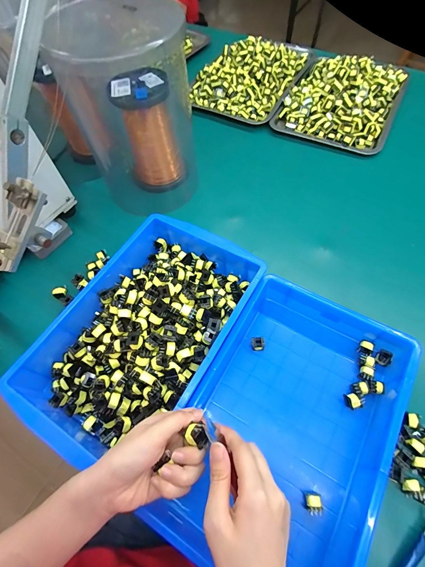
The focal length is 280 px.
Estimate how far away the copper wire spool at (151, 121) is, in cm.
60.2
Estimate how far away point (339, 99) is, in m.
0.701
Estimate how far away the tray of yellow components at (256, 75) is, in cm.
81.2
